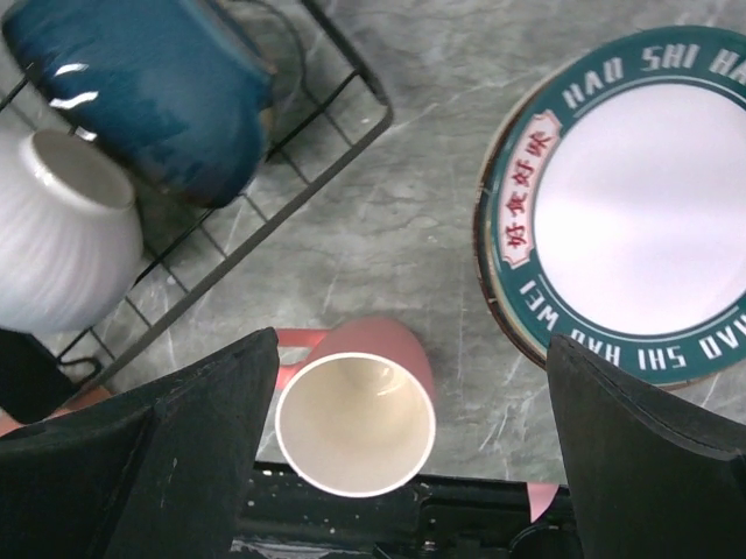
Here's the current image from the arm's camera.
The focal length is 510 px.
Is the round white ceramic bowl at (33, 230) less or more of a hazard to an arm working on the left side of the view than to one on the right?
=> more
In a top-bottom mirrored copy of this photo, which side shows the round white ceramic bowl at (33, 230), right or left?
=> left
